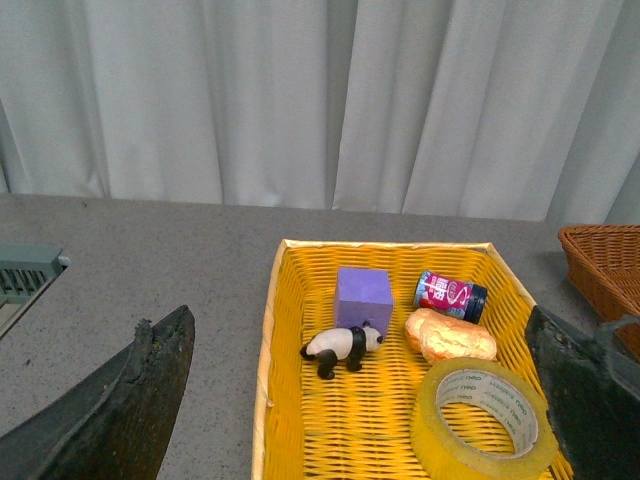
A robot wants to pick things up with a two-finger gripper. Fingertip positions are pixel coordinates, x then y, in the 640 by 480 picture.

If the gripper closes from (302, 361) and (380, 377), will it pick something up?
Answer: No

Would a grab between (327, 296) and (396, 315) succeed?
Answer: Yes

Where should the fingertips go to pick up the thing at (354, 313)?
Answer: [[326, 306], [394, 331]]

